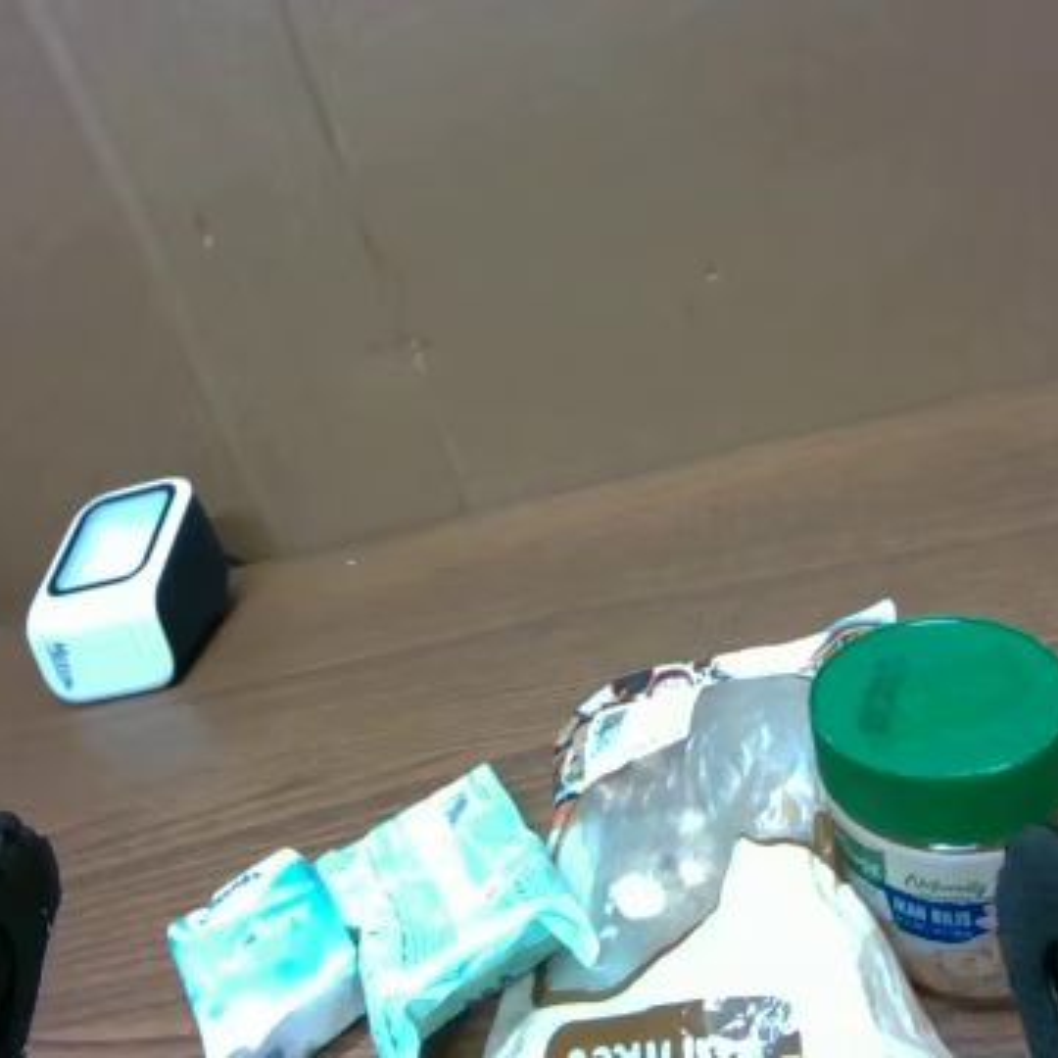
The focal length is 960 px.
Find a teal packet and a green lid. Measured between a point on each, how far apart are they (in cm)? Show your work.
Teal packet: at (451, 891), depth ≈ 31.6 cm
Green lid: at (947, 736), depth ≈ 23.1 cm
Offset across the image ≈ 14.7 cm
Depth offset = 31.6 − 23.1 = 8.5 cm
Straight-line distance = √(offset across the image² + depth offset²) = √(14.7² + 8.5²) = 17.0 cm
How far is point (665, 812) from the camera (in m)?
0.31
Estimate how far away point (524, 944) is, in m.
0.28
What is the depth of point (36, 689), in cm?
61.3
